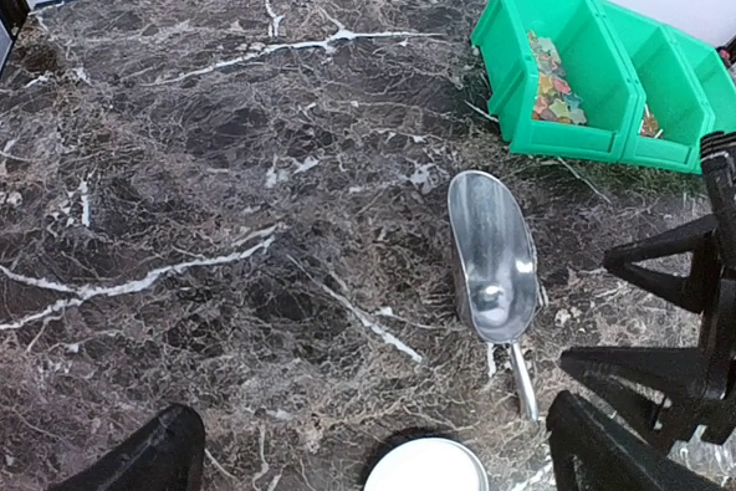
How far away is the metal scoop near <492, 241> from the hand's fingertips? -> roughly 0.202 m
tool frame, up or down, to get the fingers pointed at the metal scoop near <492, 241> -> down
